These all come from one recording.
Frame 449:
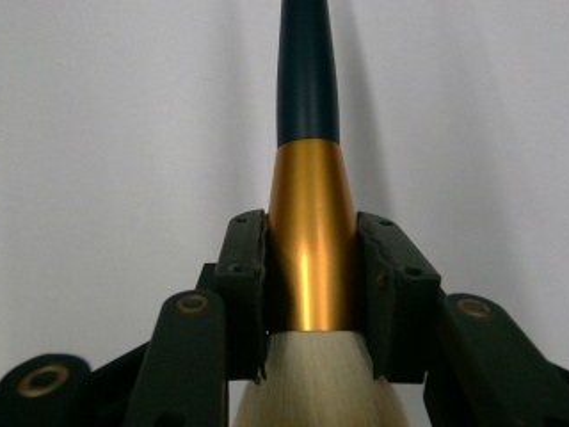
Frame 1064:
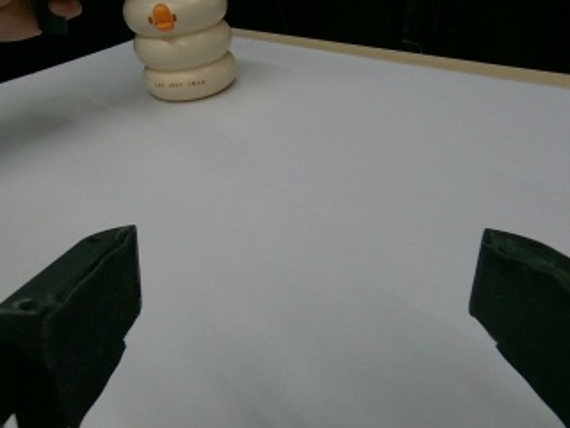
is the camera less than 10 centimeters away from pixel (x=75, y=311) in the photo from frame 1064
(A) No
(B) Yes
(B) Yes
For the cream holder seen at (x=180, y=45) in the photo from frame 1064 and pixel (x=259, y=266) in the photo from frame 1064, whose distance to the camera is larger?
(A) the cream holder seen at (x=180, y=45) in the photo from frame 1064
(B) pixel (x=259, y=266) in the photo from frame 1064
(A) the cream holder seen at (x=180, y=45) in the photo from frame 1064
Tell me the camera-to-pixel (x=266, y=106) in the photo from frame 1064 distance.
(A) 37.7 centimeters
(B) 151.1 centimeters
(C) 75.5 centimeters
(A) 37.7 centimeters
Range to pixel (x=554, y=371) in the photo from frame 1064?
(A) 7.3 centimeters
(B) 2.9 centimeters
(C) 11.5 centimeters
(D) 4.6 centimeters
(A) 7.3 centimeters
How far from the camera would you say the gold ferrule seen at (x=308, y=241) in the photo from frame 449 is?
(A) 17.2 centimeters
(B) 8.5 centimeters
(B) 8.5 centimeters
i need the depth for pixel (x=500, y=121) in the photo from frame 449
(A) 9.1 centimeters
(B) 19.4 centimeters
(B) 19.4 centimeters
